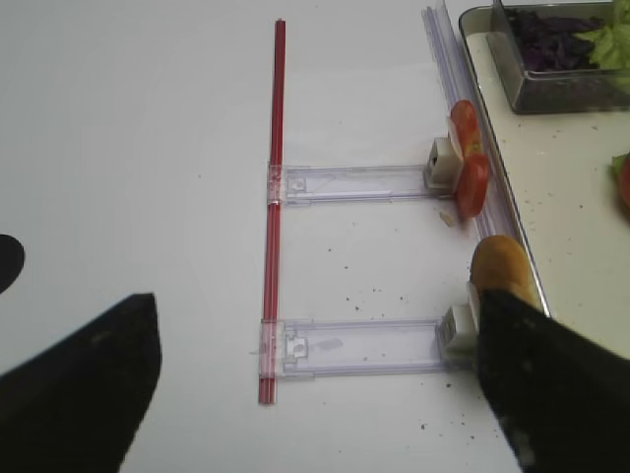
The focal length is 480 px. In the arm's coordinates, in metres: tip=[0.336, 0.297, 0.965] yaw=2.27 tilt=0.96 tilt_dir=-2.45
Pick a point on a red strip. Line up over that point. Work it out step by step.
Red strip: at (270, 304)
Going straight down, the gripper lands at: (315, 444)
Gap right in the picture ≈ -0.028 m
Gap up in the picture ≈ 0.083 m
Picture right, in the arm's axes = (cos(yaw), sin(yaw)) = (cos(2.27), sin(2.27)) = (-0.644, 0.765)
Picture up, in the arm's axes = (-sin(yaw), cos(yaw)) = (-0.765, -0.644)
Move = gap right · picture right + gap up · picture up = -0.028 · (-0.644, 0.765) + 0.083 · (-0.765, -0.644) = (-0.045, -0.075) m
New position = tip + move = (0.336, 0.297) + (-0.045, -0.075) = (0.291, 0.222) m
Distance to move = √((-0.045)² + (-0.075)²) = 0.087 m
Lined up before moving (within 0.02 m)? 0.087 ≥ 0.02, so no
